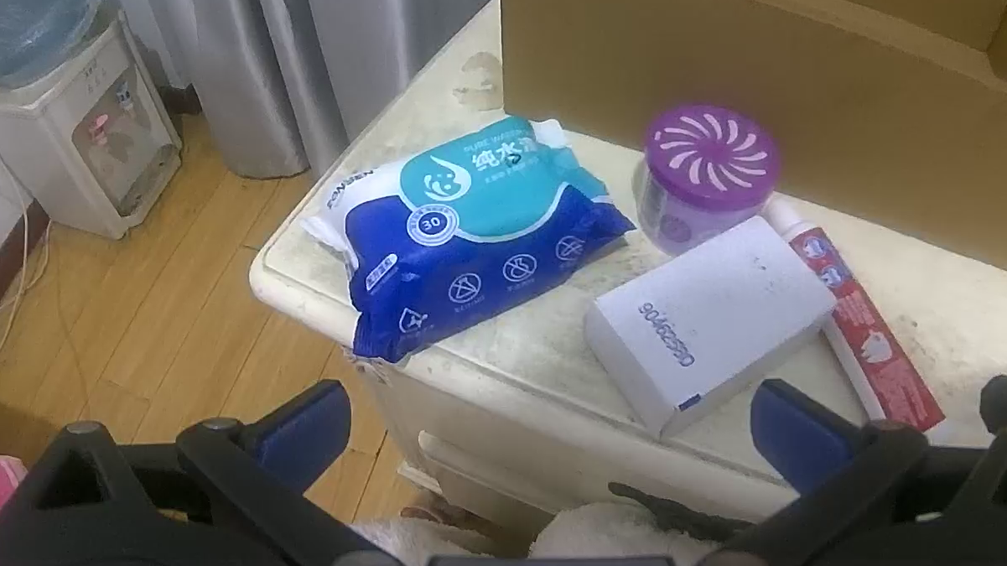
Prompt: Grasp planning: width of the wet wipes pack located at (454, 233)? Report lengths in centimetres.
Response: Looks like 8.5 cm.

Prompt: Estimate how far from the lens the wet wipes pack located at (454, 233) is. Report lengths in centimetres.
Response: Its depth is about 26.8 cm.

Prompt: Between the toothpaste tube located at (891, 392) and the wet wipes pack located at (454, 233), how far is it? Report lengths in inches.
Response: approx 8.7 in

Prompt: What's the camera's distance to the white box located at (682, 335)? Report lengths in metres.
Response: 0.267 m or so.

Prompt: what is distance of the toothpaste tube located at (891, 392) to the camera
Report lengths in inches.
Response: The depth is 10.5 in.

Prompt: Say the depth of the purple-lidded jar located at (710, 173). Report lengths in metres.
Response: 0.307 m, roughly.

